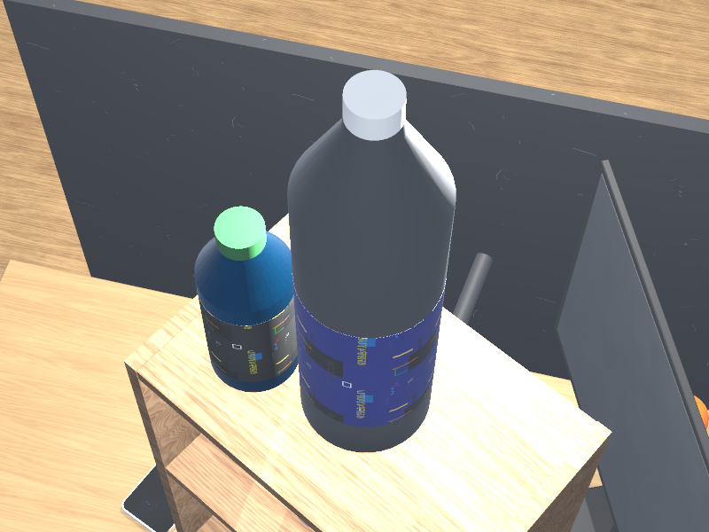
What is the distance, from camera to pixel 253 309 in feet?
2.525

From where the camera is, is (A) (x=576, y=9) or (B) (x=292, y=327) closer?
(B) (x=292, y=327)

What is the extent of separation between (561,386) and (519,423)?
2.562 ft

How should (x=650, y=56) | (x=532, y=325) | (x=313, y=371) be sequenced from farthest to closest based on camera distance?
(x=650, y=56)
(x=532, y=325)
(x=313, y=371)

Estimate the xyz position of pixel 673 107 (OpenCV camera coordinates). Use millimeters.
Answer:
(702, -348, 2809)

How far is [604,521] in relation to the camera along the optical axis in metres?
1.508

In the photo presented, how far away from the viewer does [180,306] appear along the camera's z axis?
1673mm

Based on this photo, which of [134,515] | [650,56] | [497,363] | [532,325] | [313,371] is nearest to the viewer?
[313,371]

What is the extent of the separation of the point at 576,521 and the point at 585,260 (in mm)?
359

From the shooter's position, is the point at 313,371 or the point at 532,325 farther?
the point at 532,325

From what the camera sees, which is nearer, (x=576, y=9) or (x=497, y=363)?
(x=497, y=363)

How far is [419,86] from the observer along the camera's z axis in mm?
1497

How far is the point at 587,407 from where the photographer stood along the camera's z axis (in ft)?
4.604

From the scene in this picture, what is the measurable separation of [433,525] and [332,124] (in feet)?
2.827

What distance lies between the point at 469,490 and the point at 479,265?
0.818 m

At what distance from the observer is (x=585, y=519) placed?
4.951 ft

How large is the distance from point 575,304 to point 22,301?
735 millimetres

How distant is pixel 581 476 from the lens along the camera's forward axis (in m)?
0.860

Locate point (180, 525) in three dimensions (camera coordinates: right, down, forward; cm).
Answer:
(-15.3, 22.7, 111.8)

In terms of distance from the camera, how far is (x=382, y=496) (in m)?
0.821

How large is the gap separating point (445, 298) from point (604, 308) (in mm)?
611

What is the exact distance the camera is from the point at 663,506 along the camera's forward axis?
119.0 cm

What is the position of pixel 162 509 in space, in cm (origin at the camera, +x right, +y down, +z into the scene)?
(-22.8, 28.9, 151.4)
